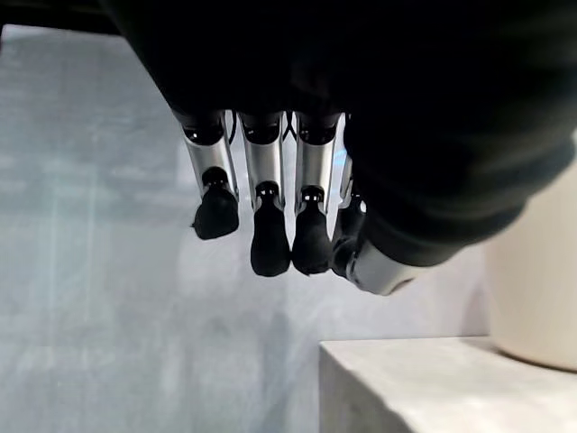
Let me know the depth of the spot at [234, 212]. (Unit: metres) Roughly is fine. Roughly 0.12 metres.
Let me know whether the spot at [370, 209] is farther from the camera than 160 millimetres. No.
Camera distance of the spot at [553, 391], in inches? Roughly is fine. Roughly 5 inches.
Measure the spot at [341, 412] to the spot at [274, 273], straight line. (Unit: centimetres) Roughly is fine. Roughly 8 centimetres.
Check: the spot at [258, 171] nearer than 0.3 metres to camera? Yes.
